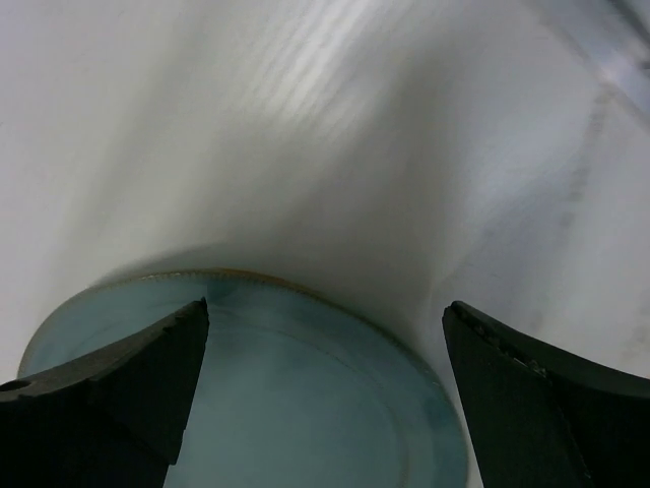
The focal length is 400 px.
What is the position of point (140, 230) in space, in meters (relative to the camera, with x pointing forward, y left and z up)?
(0.166, 0.075, 0.007)

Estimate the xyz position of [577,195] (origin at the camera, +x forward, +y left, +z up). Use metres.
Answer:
(0.140, -0.091, 0.018)

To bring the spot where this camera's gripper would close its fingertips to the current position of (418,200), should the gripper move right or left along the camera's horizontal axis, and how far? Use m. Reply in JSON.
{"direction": "right", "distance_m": 0.038}

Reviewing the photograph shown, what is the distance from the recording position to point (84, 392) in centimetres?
7.4

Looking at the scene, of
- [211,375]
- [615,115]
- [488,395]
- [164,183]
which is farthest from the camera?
[211,375]

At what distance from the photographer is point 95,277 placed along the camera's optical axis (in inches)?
7.02

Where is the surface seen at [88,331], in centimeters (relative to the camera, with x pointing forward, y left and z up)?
(18.1, 10.6, -3.8)

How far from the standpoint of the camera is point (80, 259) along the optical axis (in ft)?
0.575

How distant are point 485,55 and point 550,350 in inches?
3.60

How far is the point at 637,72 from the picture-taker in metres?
0.122

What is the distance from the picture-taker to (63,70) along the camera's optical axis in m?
0.142

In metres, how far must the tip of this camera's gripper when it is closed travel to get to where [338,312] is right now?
0.017

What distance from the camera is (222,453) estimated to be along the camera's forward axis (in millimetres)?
202

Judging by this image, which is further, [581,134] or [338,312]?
[338,312]

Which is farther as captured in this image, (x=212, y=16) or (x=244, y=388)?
(x=244, y=388)

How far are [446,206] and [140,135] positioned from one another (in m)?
0.117

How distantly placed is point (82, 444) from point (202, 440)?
14.1cm

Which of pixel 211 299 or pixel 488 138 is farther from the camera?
pixel 211 299

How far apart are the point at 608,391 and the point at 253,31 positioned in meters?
0.134

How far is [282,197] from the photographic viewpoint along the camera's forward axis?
15.3cm

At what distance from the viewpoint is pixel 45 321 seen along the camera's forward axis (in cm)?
18.6

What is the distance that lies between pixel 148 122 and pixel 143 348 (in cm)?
8.8

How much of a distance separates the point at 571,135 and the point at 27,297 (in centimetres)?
23.8

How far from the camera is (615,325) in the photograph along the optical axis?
0.158m

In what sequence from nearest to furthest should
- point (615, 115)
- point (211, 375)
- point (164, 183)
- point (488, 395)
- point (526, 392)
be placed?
point (526, 392)
point (488, 395)
point (615, 115)
point (164, 183)
point (211, 375)

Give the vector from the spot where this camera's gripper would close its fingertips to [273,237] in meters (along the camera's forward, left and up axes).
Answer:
(0.011, 0.017, 0.027)

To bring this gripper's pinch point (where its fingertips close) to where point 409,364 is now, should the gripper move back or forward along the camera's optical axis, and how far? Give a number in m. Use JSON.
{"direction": "forward", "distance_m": 0.020}
